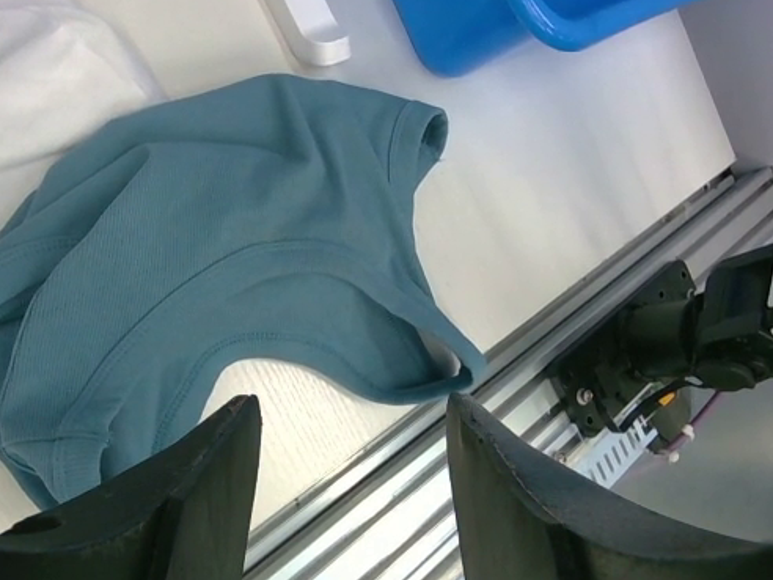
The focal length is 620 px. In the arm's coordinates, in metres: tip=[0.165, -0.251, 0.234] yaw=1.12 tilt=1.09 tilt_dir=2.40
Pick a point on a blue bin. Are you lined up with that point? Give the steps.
Blue bin: pixel (467, 5)
Where the gripper would land if lowered vertically: (177, 413)
Error right in the image ~ 0.155 m
Error up in the image ~ 0.248 m
Image right, in the arm's axes = (cos(yaw), sin(yaw)) = (cos(1.12), sin(1.12)) = (0.436, 0.900)
Image up, in the arm's axes = (-sin(yaw), cos(yaw)) = (-0.900, 0.436)
Move = error right * image right + error up * image up = 0.155 * (0.436, 0.900) + 0.248 * (-0.900, 0.436) = (-0.156, 0.248) m
New position = tip + move = (0.165, -0.251) + (-0.156, 0.248) = (0.009, -0.003) m
Distance to move = sqrt((-0.156)**2 + 0.248**2) = 0.293 m
Lined up (within 0.02 m)? 0.293 >= 0.02, so no
